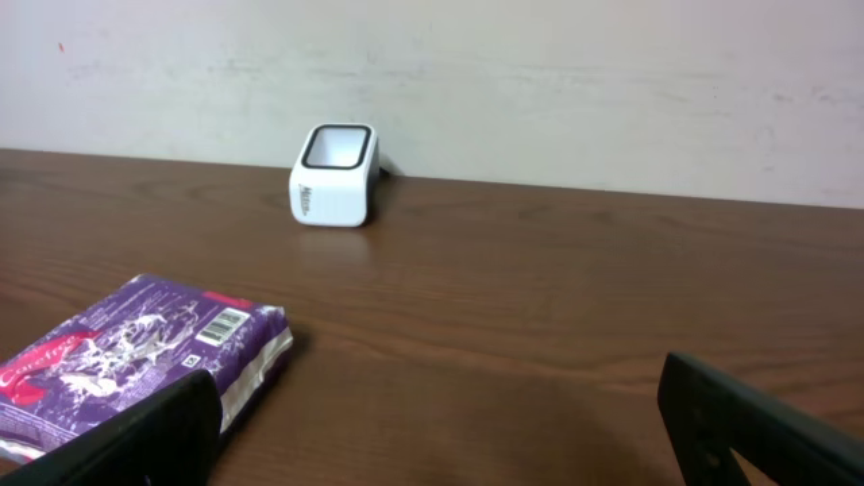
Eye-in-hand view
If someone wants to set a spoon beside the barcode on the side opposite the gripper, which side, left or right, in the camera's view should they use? left
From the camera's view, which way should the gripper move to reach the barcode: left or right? left
